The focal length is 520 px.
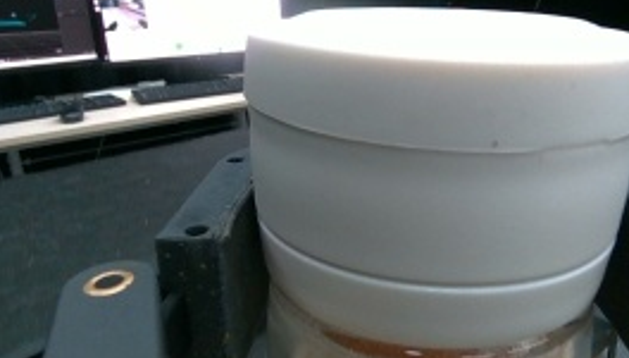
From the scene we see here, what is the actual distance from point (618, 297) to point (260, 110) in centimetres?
6.3

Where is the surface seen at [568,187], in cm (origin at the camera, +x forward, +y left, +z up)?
(5.9, -3.0, -0.1)

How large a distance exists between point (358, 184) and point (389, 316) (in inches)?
0.72

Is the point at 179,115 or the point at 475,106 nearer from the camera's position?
the point at 475,106

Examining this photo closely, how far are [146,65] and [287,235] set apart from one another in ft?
5.726

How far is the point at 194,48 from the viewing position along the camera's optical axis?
67.64 inches

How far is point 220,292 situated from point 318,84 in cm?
3.4

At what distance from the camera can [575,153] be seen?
2.26 inches

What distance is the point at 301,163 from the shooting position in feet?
0.215

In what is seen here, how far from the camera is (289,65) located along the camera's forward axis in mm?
62

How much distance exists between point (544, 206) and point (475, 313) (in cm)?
1.6

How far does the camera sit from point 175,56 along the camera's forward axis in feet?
5.575

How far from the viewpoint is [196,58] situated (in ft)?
5.717

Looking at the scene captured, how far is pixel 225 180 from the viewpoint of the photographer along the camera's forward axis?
9.2 centimetres

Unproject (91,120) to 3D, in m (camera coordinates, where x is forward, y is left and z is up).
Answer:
(1.309, 0.533, 0.143)

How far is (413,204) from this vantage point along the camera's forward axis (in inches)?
2.36

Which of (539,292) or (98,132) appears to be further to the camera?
(98,132)

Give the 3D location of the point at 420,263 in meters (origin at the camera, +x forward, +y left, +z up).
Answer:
(0.063, -0.013, -0.010)

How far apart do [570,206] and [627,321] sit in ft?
0.101

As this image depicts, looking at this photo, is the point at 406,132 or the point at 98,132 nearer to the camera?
the point at 406,132

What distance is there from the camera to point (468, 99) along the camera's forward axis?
54mm
